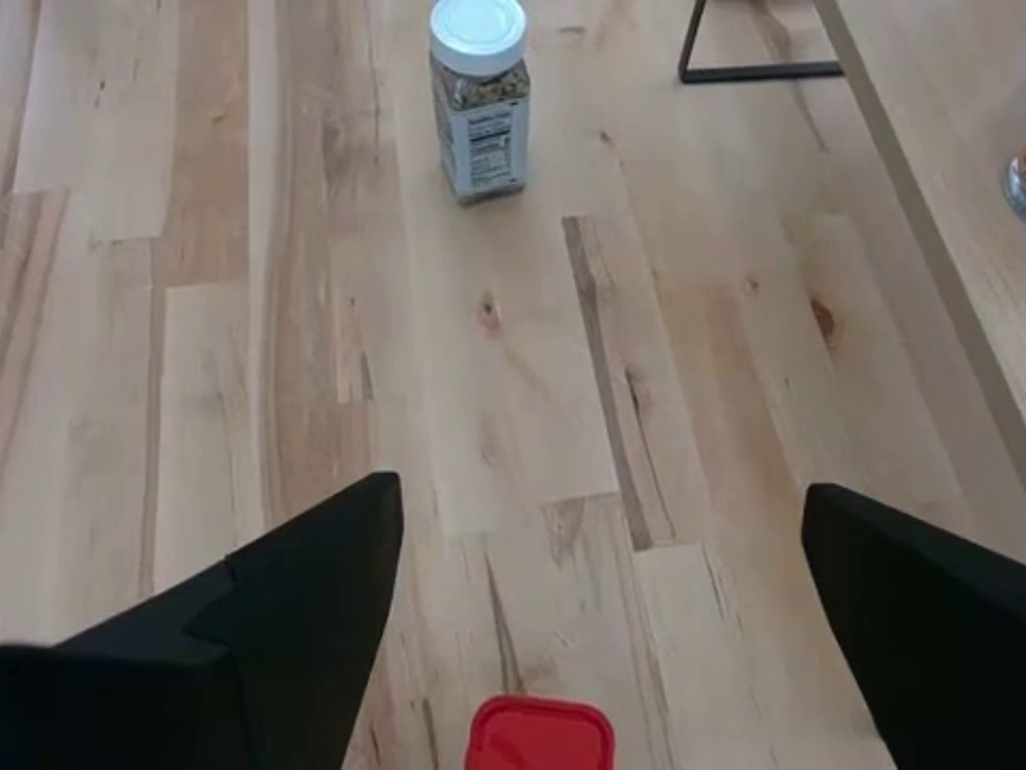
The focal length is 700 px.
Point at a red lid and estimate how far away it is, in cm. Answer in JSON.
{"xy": [535, 734], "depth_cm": 22.5}
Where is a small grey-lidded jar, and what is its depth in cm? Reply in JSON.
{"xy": [479, 71], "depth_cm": 32.0}
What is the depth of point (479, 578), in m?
0.325
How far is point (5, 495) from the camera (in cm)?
32.7
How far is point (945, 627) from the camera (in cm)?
7.5
